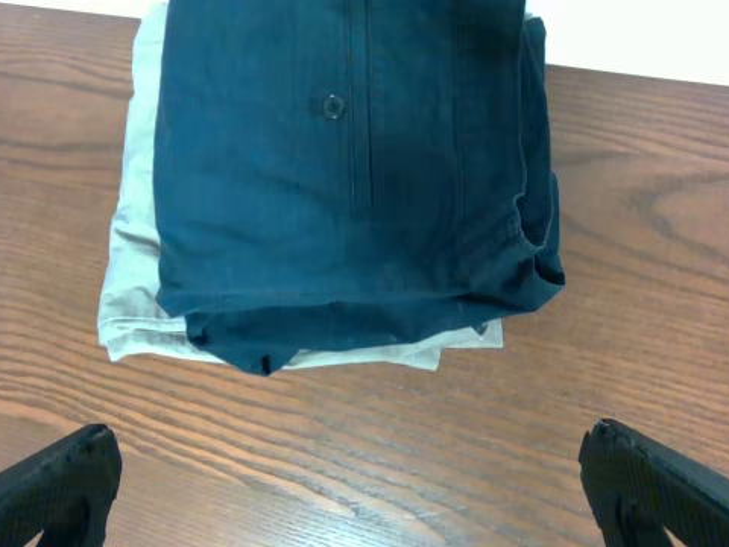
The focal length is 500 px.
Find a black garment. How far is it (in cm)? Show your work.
Pixel: (356, 183)
Opposite edges: (155, 189), (551, 173)
Span in pixels = √((551 - 155)² + (189 - 173)²) = 396 px
Actual span ≈ 23.8 cm
Depth = focal length · actual span / span in pixels = 500 · 23.8 / 396 = 30.1 cm
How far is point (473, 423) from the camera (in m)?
0.328
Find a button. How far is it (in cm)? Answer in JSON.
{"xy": [333, 107], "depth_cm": 29.8}
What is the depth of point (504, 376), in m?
0.332
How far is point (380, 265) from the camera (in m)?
0.284
